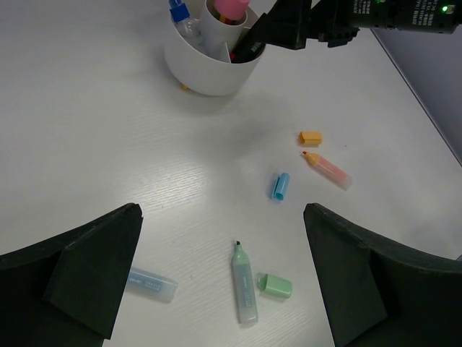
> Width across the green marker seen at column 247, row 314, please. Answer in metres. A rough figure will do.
0.02 metres.
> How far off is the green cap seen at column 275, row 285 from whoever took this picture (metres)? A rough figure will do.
0.37 metres.
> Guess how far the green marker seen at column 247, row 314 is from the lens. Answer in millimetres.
352 millimetres.
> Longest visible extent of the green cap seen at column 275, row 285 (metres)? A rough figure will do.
0.05 metres.
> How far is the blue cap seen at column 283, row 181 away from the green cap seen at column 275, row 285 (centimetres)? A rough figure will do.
15 centimetres.
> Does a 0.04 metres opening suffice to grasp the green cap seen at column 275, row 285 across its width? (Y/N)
Y.
